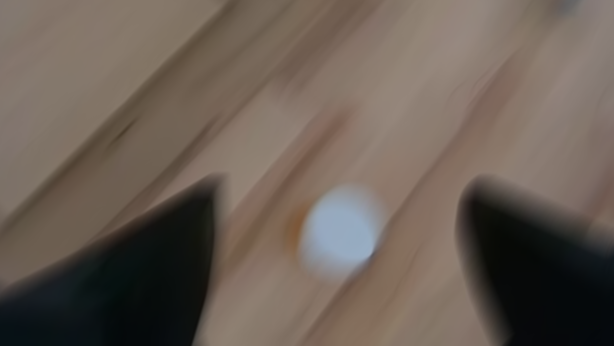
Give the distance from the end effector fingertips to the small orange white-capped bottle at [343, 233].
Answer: 0.186 m
